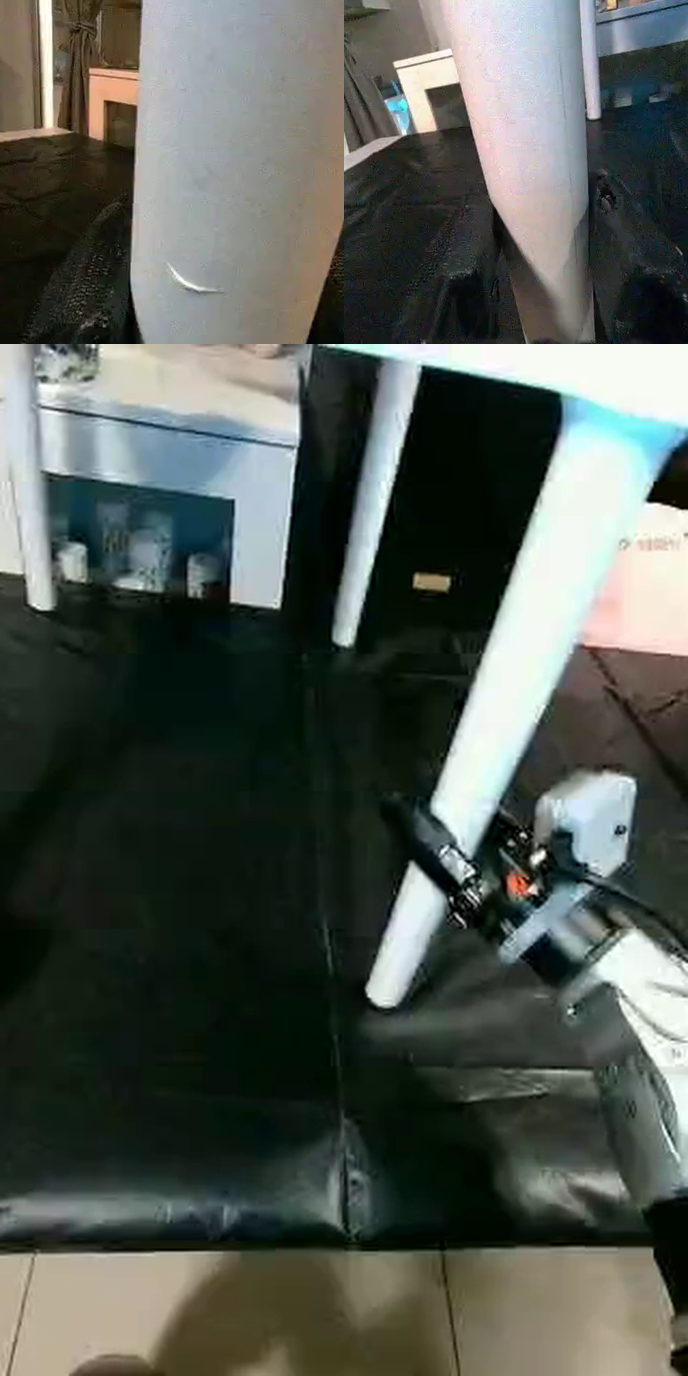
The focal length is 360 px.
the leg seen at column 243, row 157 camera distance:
2.0 inches.
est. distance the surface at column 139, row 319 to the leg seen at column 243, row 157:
1.6 inches.
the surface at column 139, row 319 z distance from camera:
2.7 inches.
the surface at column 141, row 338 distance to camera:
2.8 inches.
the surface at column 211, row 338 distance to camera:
2.5 inches.
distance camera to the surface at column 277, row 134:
2.0 inches.
